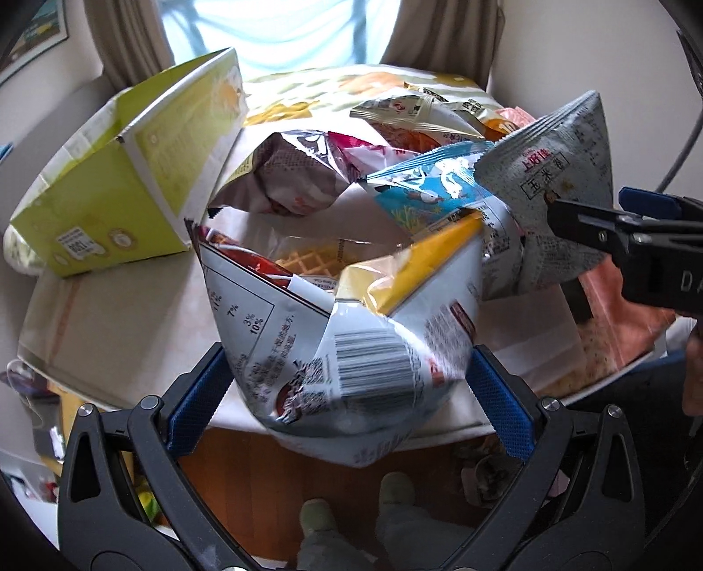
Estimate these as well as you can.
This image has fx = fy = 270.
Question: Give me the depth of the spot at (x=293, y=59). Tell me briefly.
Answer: The distance from the camera to the spot at (x=293, y=59) is 114.5 cm.

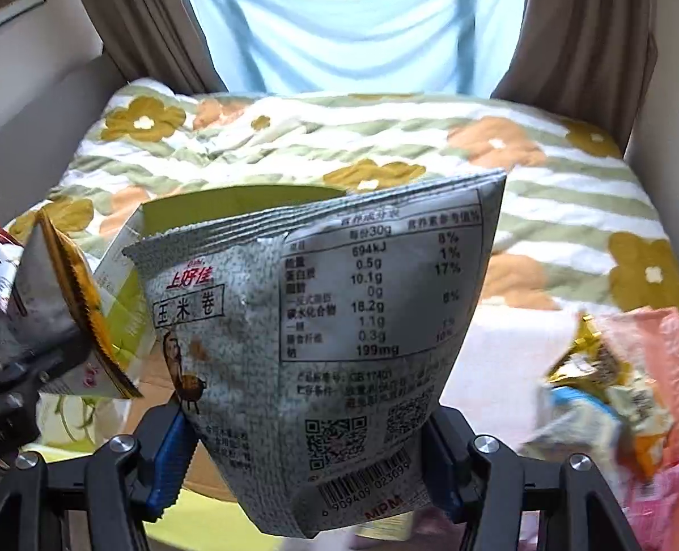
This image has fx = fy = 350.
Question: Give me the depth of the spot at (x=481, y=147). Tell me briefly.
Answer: The distance from the camera to the spot at (x=481, y=147) is 84.7 cm.

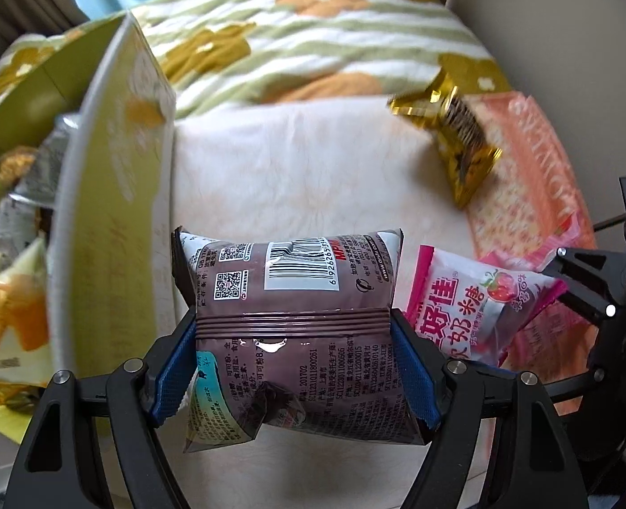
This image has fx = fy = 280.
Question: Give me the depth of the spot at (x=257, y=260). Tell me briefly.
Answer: The distance from the camera to the spot at (x=257, y=260) is 9.4 cm.

